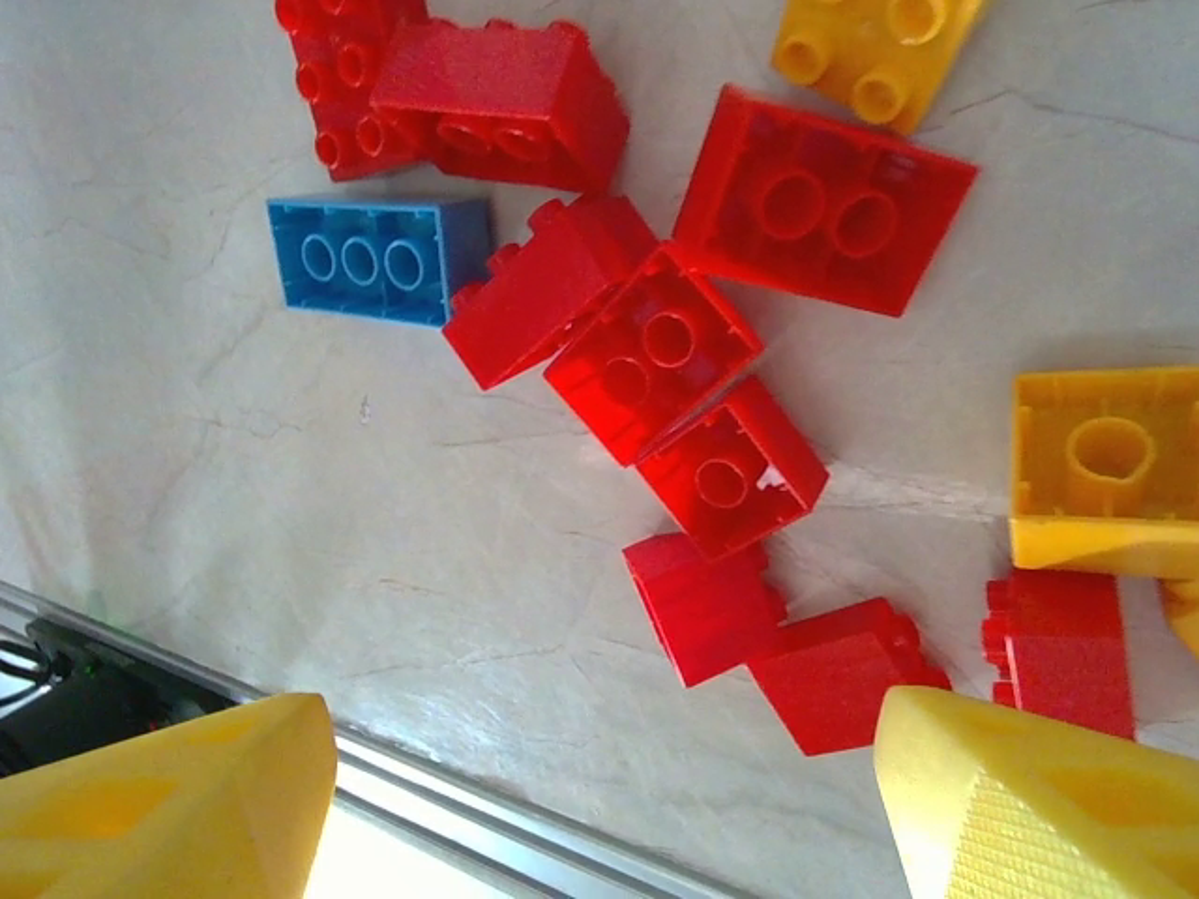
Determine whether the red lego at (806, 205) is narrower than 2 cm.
No
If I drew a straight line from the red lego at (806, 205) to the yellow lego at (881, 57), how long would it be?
Straight line: 3 cm.
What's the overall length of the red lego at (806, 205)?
That's around 5 cm.
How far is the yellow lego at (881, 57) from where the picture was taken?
Close to 13 cm.
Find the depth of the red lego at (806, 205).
The red lego at (806, 205) sits about 14 cm away.
